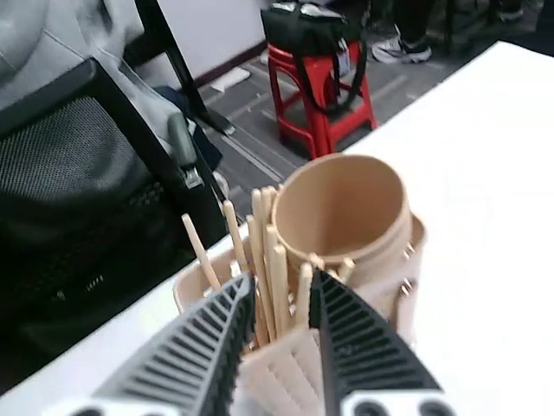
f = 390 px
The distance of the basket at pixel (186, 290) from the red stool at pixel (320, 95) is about 1.284m.
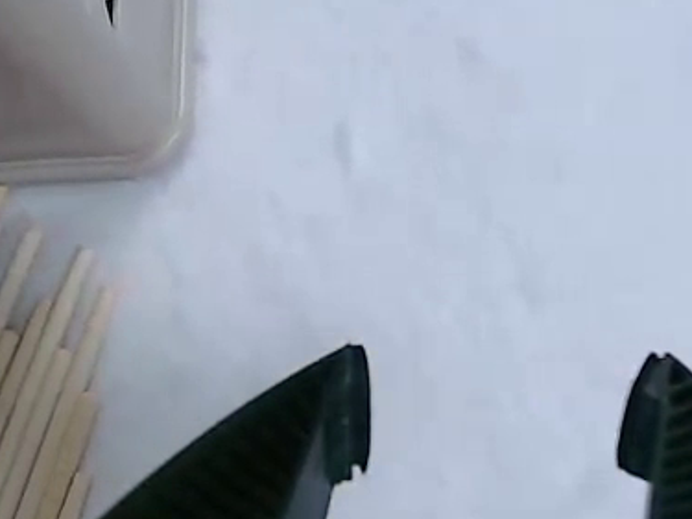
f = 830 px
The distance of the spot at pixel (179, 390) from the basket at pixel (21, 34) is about 0.100m.
